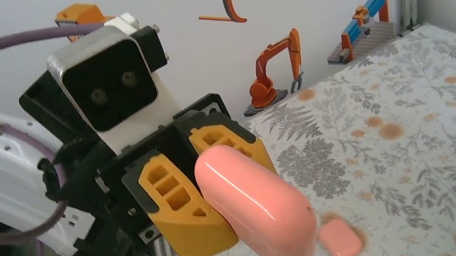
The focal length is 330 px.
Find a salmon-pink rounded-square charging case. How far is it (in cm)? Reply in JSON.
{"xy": [270, 215], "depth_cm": 11.5}
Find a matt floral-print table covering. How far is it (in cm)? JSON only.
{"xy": [391, 147], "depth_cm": 54.5}
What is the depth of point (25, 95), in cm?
20.9
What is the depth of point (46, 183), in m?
0.293
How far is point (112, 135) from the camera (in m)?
0.193
